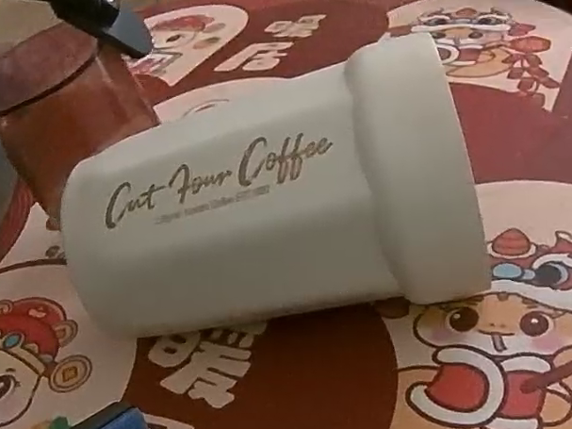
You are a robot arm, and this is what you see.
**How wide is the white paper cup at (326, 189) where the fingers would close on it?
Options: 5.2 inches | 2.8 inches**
2.8 inches

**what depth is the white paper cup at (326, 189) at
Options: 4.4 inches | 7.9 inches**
7.9 inches

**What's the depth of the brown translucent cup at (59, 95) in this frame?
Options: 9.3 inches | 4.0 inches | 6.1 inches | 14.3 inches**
9.3 inches

